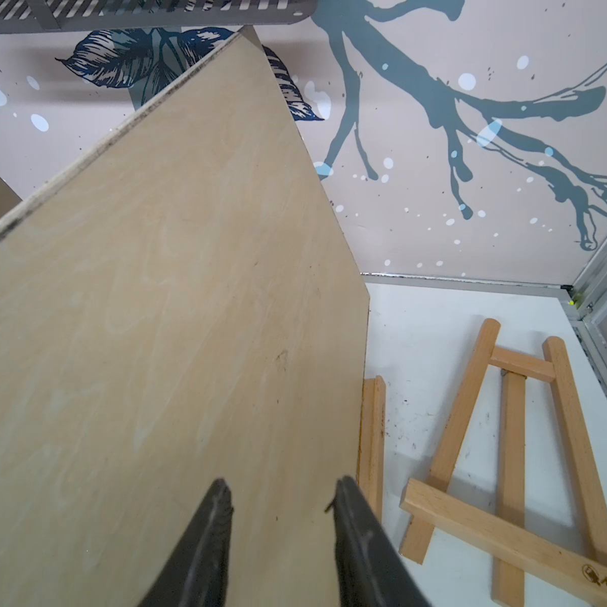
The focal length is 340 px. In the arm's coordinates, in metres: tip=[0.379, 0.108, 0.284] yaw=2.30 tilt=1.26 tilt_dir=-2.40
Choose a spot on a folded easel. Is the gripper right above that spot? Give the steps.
Folded easel: at (507, 447)
Spot straight below the gripper: (296, 583)
Error right in the picture ≈ 0.215 m
Error up in the picture ≈ 0.119 m
Picture right, in the arm's axes = (cos(yaw), sin(yaw)) = (cos(2.30), sin(2.30)) = (-0.666, 0.746)
Picture up, in the arm's axes = (-sin(yaw), cos(yaw)) = (-0.746, -0.666)
Move = error right * picture right + error up * picture up = 0.215 * (-0.666, 0.746) + 0.119 * (-0.746, -0.666) = (-0.232, 0.081) m
Target = tip + move = (0.379, 0.108) + (-0.232, 0.081) = (0.147, 0.189) m
Length of the move = sqrt((-0.232)^2 + 0.081^2) = 0.246 m
Lined up (within 0.02 m)? 0.246 >= 0.02, so no
